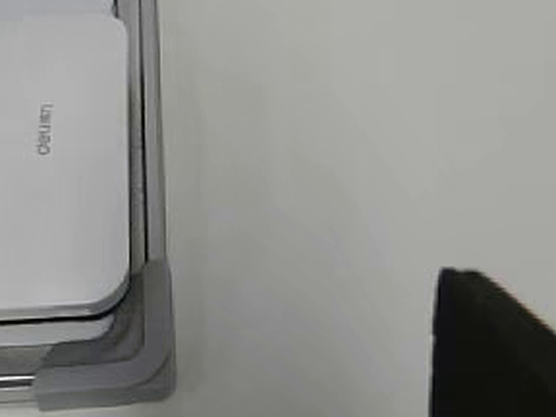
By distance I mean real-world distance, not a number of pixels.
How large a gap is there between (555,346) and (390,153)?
0.300m

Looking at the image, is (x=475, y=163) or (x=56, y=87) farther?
(x=475, y=163)

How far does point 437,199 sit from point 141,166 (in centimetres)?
11.9

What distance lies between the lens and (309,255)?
0.371 meters

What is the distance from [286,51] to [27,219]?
0.152 meters

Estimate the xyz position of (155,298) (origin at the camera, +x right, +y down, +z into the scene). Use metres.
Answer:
(-0.044, 0.032, 0.342)

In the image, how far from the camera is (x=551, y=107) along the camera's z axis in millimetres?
416

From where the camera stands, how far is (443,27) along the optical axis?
436mm

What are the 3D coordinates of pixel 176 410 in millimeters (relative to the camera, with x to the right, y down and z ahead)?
(-36, 70, 336)

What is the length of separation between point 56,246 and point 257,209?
9.0 centimetres

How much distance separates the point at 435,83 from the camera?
418 millimetres

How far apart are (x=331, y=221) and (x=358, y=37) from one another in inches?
3.84

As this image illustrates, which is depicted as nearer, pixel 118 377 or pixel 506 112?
pixel 118 377

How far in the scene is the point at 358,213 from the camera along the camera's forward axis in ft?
1.253

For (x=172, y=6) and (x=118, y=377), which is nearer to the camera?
(x=118, y=377)

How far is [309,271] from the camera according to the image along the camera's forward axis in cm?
36.8

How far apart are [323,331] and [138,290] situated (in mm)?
70

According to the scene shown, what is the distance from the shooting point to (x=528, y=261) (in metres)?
0.377

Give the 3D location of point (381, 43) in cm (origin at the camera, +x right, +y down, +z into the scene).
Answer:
(4.7, -7.5, 42.9)

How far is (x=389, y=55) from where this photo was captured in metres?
0.425

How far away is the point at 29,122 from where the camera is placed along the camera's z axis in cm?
34.6
